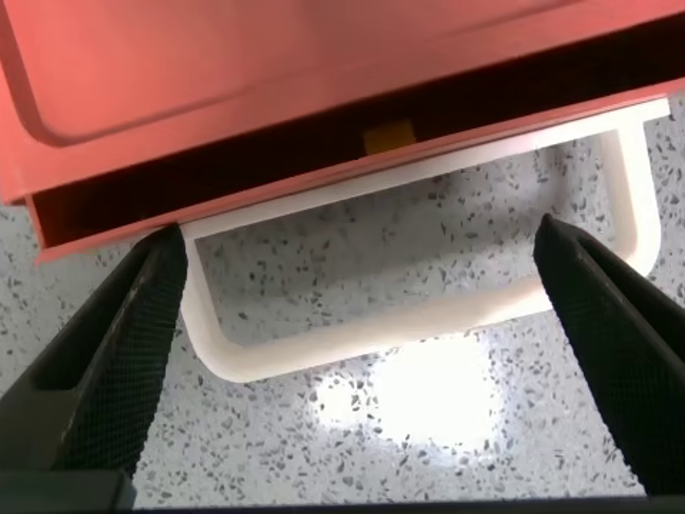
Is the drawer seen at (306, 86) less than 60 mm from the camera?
No.
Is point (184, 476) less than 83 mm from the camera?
No.
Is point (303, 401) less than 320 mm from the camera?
Yes.
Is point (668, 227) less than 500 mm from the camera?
Yes.
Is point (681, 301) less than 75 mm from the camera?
No.
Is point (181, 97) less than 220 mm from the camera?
Yes.
